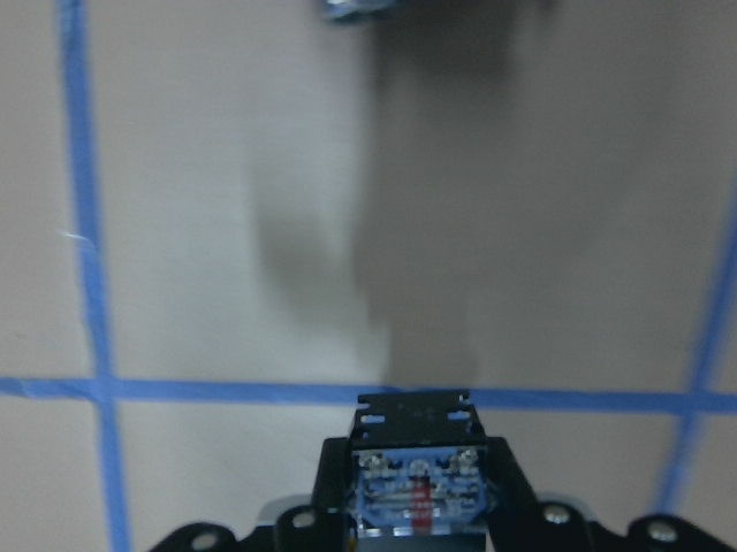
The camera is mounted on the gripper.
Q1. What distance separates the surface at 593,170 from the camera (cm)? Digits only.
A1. 19.3

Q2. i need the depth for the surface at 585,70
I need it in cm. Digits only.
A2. 18.2

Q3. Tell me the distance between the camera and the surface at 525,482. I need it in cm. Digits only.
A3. 12.9

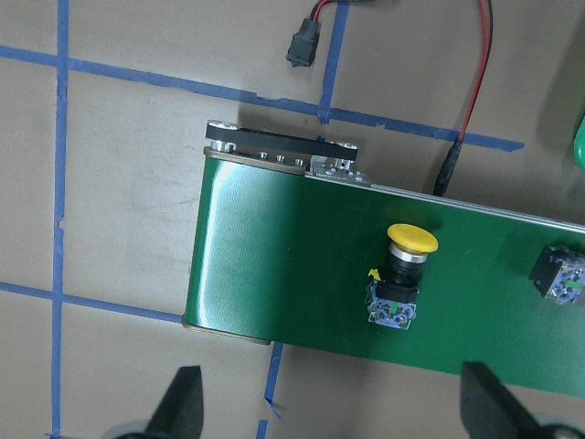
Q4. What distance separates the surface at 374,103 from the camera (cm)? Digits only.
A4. 37.8

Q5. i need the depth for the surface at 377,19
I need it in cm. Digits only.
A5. 35.8

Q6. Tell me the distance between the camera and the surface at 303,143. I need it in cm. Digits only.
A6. 33.8

